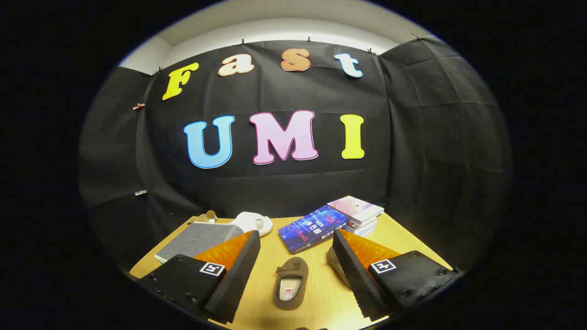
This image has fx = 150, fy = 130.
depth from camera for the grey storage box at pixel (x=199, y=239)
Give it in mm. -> 334 mm
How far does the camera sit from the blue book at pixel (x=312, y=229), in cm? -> 54 cm
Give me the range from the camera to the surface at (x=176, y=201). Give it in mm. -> 771 mm
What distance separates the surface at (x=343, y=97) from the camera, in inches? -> 31 in
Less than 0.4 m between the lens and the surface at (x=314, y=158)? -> No
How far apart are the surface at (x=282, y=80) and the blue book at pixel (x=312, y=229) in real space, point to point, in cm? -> 91 cm
